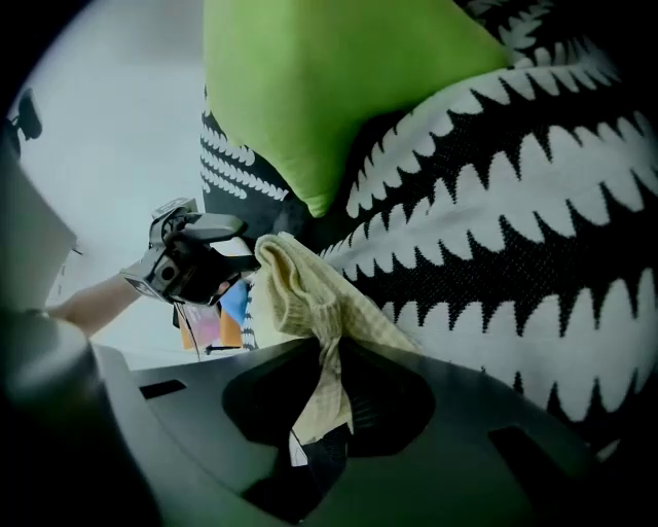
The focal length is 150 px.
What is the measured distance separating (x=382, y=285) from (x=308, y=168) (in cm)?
12.3

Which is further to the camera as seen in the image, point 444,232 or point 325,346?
point 325,346

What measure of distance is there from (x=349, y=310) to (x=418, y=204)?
8.5 centimetres

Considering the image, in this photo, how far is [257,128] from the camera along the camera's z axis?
0.099m

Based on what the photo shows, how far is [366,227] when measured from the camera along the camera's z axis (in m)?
0.117

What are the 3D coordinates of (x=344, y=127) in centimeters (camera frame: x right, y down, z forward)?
(1.1, -10.7, 10.2)

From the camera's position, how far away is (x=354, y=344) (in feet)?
0.325

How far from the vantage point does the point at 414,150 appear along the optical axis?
0.072 meters

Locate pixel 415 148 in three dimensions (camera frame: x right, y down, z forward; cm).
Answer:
(4.8, -6.4, 7.1)

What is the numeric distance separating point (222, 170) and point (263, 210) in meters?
0.153

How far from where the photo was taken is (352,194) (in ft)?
0.469

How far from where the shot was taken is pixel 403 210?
3.42 inches

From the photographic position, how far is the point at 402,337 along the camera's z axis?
0.301 ft

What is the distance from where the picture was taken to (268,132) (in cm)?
10.1

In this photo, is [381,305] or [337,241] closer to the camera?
[381,305]

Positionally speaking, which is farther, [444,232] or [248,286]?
[248,286]
